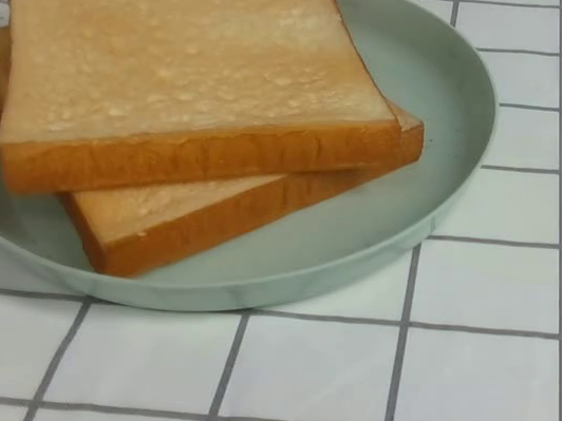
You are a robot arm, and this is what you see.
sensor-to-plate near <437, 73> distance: 368 millimeters.
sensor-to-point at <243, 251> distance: 306 millimeters.
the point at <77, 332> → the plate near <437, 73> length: 166 millimeters.
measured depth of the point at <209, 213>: 297 millimeters.
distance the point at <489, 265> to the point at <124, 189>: 113 millimeters.
